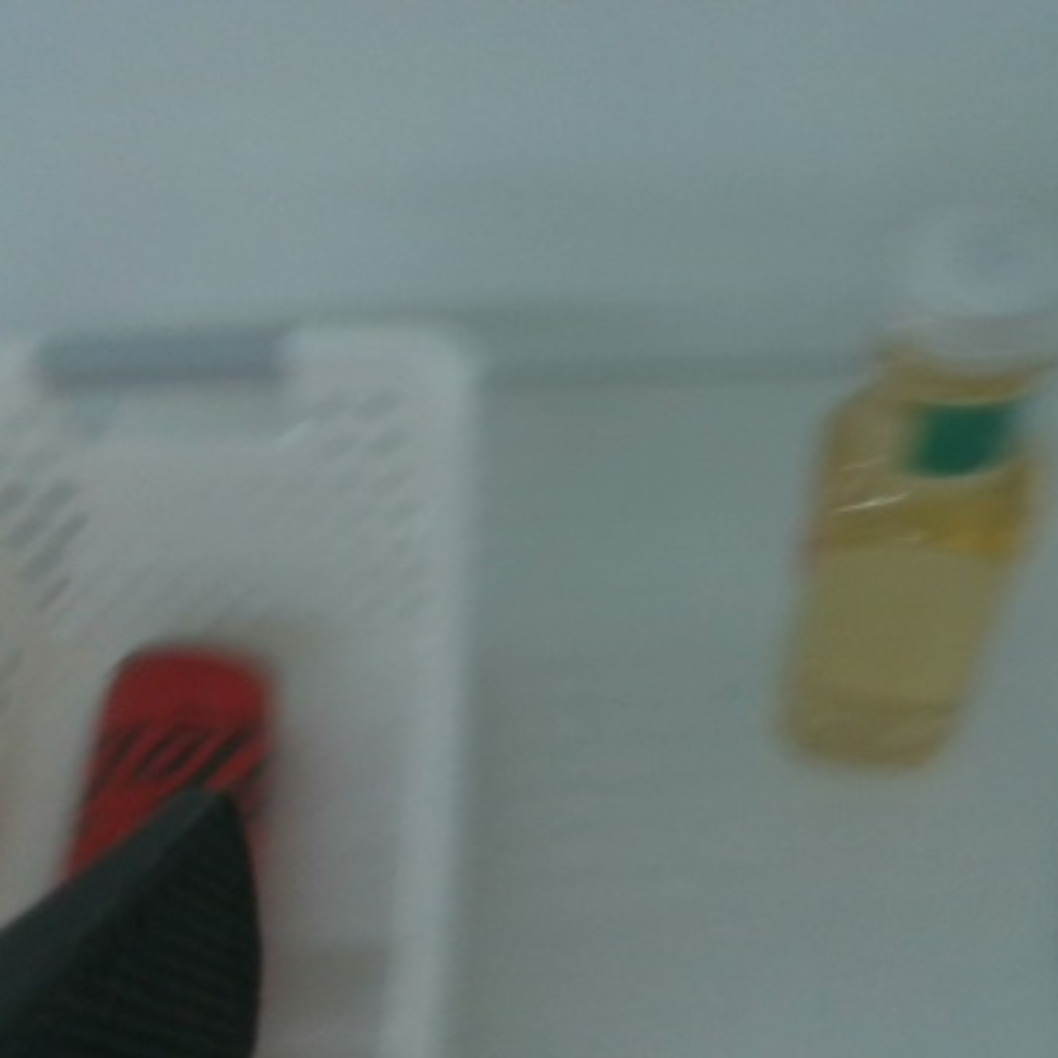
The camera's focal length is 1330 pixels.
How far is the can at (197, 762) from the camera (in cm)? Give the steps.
Real span ≈ 5.7 cm
Edges: (91, 756), (265, 766)
Apparent span = √((265 - 91)² + (766 - 756)²) = 174 px
Distance from the camera = focal length × real span / apparent span = 1330 × 5.7 / 174 = 43.6 cm
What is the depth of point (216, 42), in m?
0.441
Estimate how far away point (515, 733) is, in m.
0.478
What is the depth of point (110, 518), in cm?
43.0
